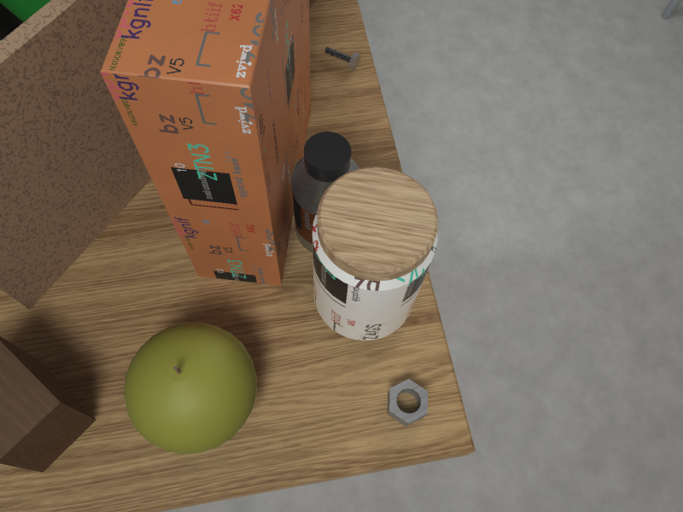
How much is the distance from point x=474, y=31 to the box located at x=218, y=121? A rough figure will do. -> around 1762 mm
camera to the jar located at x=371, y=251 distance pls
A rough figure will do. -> around 309 mm
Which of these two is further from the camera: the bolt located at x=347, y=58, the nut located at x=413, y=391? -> the bolt
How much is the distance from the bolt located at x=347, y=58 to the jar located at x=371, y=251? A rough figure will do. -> around 273 mm
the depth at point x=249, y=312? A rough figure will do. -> around 418 mm
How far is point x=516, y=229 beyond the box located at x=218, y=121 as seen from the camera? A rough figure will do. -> around 1253 mm
